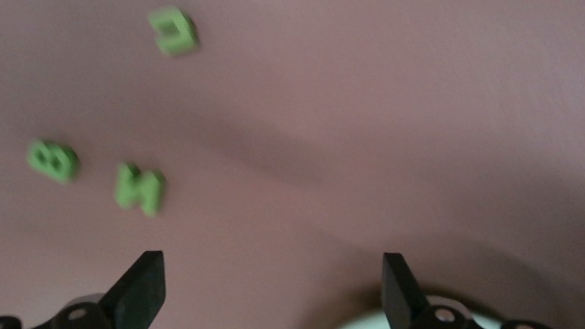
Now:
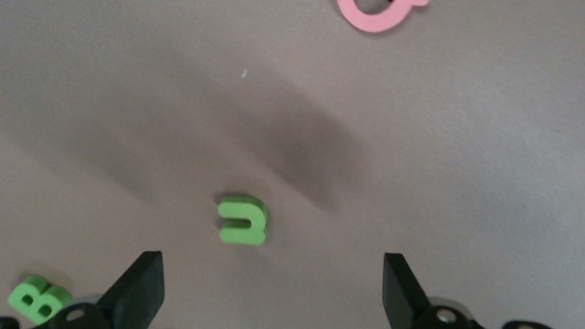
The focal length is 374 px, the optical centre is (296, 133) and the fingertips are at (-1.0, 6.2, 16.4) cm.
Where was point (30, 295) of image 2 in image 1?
[42, 153]
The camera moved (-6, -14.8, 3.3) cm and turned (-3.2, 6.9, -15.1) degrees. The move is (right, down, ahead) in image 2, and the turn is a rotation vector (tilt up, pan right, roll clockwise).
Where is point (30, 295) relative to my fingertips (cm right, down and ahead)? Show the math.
Same point in image 1: (42, 153)
Lens distortion: small
Corrected for the turn = (42, 153) rotated by (3.2, -6.9, 15.1) degrees = (-24, 53)
Shift in y = 53 - 295 = -242 px
Pixels from centre = 53 - 133 = -80 px
Depth = (focal length * move down - pixels from centre * move ahead) / shift = (374 * (-14.8) - (-80) * 3.3) / (-242) = (-5535.2 - (-264)) / (-242) = -5271.2 / (-242) = 21.8 cm
Right of the camera ≈ -15.7 cm
Down from the camera ≈ 9.6 cm
Offset = (right, down, depth) - fingertips = (-15.7, 9.6, 21.8) - (-1.0, 6.2, 16.4) = (-14.7, 3.4, 5.4) cm
Is that point where the fingertips would close? no
